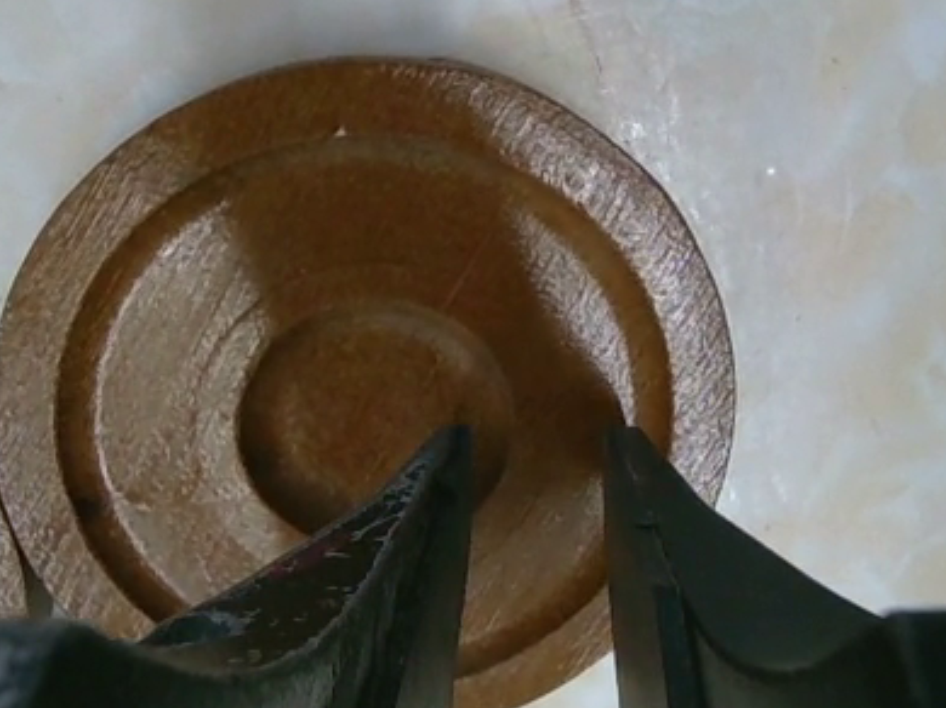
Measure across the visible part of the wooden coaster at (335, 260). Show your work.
Physical span ≈ 10.9 cm
Edges: (17, 280), (724, 460)
Apparent span = √((724 − 17)² + (460 − 280)²) = 730 px
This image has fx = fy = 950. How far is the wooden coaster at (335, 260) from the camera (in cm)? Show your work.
Depth = focal length × physical span ÷ apparent span = 950 × 10.9 ÷ 730 = 14.2 cm
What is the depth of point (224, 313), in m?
0.138
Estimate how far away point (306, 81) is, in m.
0.129
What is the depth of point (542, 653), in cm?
16.0
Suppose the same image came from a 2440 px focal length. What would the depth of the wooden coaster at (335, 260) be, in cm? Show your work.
Depth = focal length × physical span ÷ apparent span = 2440 × 10.9 ÷ 730 = 36.4 cm
